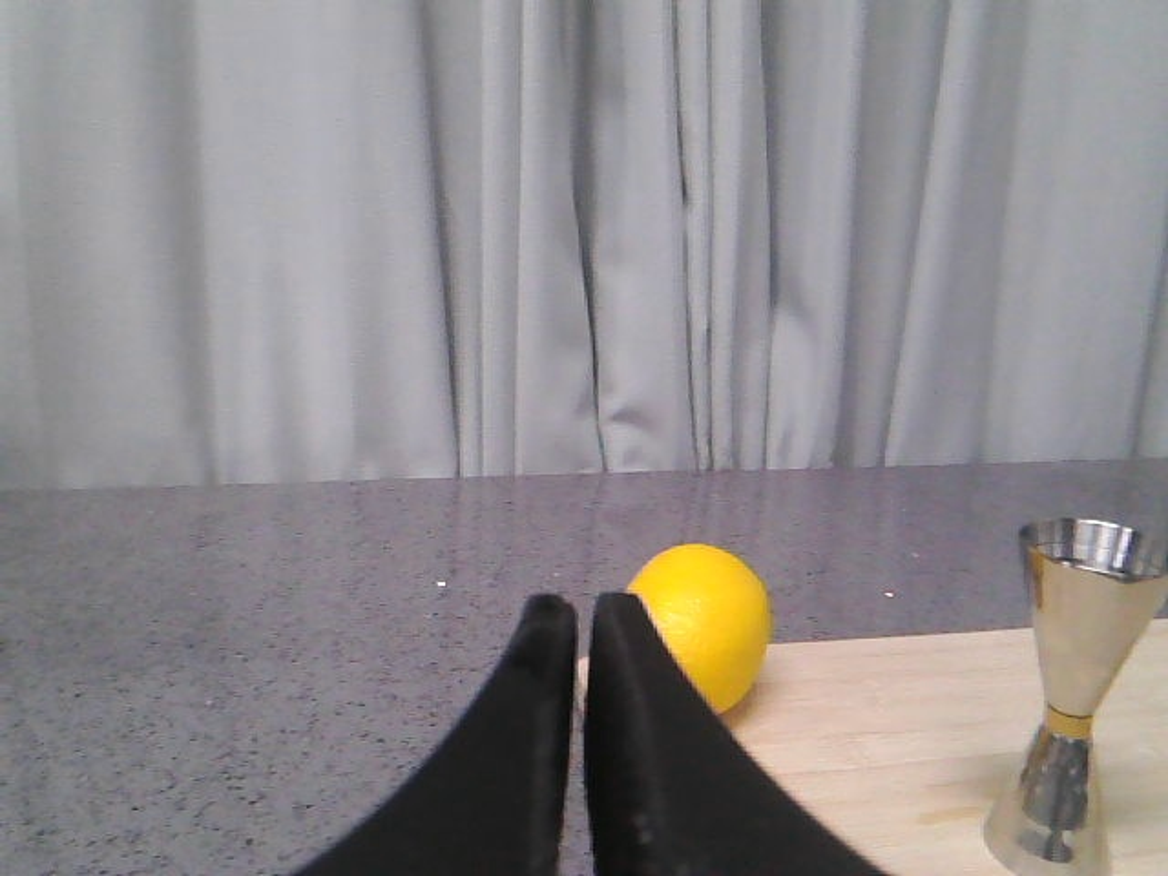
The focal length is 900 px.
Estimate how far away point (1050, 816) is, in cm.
31.5
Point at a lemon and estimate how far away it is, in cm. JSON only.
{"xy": [707, 603], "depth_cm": 37.6}
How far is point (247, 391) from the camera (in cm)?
73.7
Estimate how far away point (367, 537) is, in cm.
63.1
